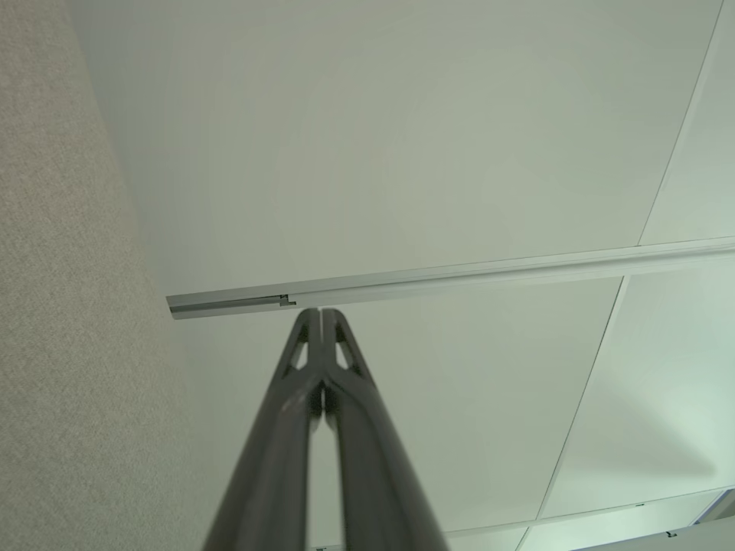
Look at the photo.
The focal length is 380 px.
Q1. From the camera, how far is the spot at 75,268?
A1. 24.3cm

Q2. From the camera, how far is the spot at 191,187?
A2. 63.8cm

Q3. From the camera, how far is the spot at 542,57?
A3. 64.2cm

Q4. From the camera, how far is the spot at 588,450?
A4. 124.4cm

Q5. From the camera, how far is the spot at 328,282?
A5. 78.1cm

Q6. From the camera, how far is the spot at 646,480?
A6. 140.5cm

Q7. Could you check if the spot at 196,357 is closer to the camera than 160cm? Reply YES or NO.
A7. YES

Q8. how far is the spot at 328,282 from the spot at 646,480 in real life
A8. 146.7cm

